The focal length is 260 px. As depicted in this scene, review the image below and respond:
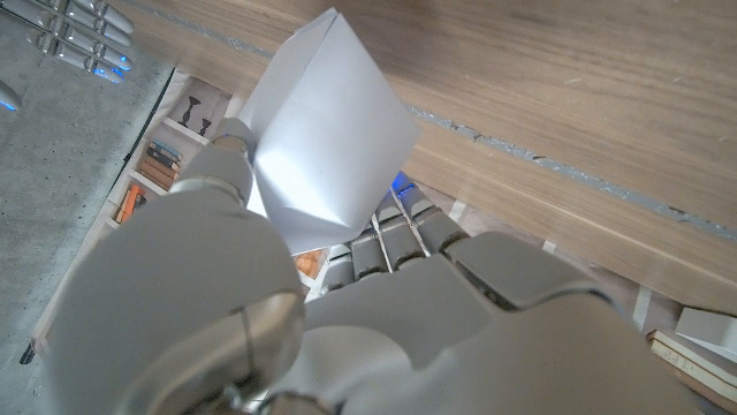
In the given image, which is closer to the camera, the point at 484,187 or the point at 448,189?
the point at 484,187

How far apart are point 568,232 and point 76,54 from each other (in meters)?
0.642

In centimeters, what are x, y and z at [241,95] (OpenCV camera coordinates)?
(-28.2, -25.2, 59.8)

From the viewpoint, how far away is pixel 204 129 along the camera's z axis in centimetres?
66.4

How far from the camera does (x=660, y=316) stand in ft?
1.347

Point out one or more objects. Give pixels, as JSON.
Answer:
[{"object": "carton", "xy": [328, 133]}]

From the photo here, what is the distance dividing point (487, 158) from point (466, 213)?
0.713 feet

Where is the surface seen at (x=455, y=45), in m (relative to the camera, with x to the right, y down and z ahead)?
(0.063, -0.104, 0.174)

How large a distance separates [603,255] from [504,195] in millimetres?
180

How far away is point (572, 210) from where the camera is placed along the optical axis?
1.009 ft

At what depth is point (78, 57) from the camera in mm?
281

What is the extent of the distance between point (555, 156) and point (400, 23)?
0.172 meters

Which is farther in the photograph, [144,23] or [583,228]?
[144,23]

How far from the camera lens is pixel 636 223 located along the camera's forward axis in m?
0.264

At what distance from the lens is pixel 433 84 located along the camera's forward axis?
0.223 metres

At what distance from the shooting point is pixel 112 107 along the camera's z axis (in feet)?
2.215

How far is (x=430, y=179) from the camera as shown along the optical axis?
0.473 metres

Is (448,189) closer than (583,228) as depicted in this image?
No
